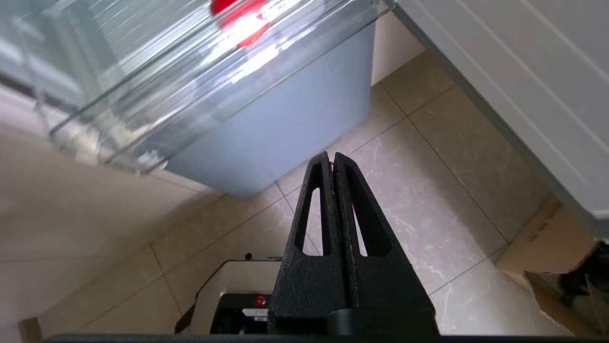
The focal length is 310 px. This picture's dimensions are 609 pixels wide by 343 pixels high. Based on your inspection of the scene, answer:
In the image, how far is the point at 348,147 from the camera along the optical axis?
1242mm

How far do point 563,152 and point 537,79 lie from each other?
0.306ft

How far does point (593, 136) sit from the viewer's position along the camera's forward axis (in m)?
0.285

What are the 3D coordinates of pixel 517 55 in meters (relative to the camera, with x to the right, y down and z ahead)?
(0.210, -0.117, 0.297)

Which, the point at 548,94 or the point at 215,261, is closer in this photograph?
the point at 548,94

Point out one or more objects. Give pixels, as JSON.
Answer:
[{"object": "cardboard box", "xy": [561, 257]}, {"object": "drawer", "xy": [157, 109]}]

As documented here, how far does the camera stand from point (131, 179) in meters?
0.782

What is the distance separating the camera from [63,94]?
469 millimetres

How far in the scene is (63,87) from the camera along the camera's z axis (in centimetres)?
47.2

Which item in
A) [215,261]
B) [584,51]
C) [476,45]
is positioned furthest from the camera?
[215,261]

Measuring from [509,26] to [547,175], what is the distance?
19.9 centimetres

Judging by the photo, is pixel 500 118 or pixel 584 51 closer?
pixel 584 51

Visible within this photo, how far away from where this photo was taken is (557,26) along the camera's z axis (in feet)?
0.800

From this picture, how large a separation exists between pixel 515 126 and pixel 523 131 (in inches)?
0.41

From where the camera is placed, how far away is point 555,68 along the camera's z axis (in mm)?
270

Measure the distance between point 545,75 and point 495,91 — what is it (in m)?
0.077

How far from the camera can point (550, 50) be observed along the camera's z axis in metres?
0.263

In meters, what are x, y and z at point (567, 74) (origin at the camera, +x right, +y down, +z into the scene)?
(0.230, -0.087, 0.264)
